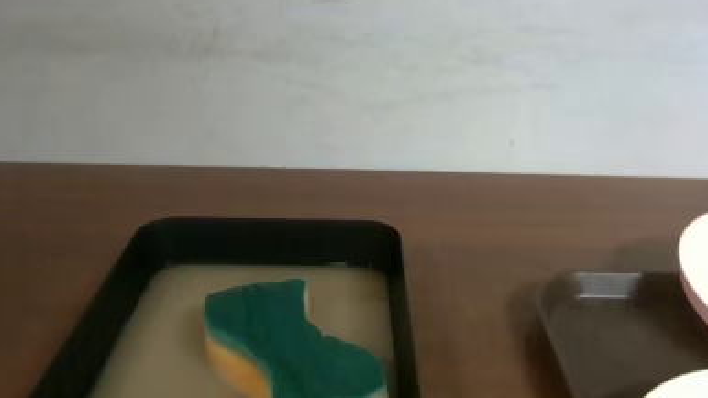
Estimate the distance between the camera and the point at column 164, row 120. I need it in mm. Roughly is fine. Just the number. 622
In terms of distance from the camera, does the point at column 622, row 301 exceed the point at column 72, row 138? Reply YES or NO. NO
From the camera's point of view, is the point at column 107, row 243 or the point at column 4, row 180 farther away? point at column 4, row 180
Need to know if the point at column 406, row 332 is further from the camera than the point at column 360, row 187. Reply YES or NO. NO
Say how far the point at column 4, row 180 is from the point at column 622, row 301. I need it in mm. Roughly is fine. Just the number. 582
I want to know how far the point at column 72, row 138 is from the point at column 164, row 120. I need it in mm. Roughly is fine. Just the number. 106
